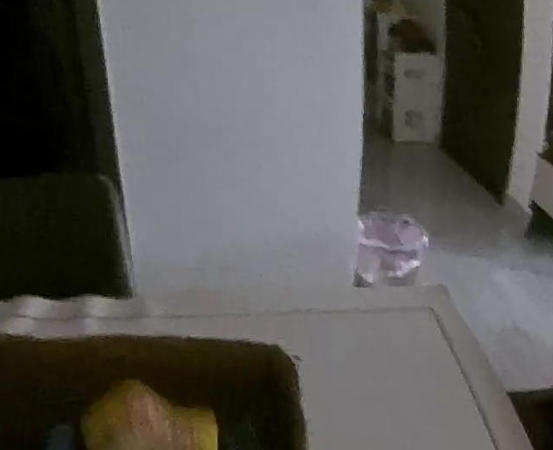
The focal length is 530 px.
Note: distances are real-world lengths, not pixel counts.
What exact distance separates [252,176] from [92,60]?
0.469 meters

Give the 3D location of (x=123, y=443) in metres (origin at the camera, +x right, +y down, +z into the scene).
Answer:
(-0.032, 0.047, 0.104)

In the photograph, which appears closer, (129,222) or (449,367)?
(449,367)

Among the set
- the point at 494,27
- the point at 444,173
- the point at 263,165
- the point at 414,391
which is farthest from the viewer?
the point at 444,173

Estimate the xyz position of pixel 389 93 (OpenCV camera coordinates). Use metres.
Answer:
(0.754, -0.851, 3.320)

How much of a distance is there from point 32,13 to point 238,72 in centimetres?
57.2

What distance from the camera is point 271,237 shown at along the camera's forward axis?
1.369 metres

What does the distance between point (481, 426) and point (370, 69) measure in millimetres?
3325

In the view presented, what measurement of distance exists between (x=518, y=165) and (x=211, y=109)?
178.7 centimetres

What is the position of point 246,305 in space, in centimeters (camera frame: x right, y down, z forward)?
(-2.9, 7.8, 50.9)

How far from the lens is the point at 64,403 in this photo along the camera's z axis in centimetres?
23.4

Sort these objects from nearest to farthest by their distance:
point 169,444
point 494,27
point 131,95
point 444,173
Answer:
1. point 169,444
2. point 131,95
3. point 494,27
4. point 444,173

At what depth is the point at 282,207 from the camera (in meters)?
1.334

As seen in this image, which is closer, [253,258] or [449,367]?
[449,367]

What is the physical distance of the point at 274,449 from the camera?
0.721 ft

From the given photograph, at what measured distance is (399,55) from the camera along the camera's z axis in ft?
10.305

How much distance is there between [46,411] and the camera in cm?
23.7

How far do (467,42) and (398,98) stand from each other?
0.622 meters

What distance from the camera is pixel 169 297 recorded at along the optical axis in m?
0.521

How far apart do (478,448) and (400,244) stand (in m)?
1.313

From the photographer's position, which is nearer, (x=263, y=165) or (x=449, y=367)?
(x=449, y=367)

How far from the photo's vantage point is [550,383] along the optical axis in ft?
4.705

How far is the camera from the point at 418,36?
331.1cm
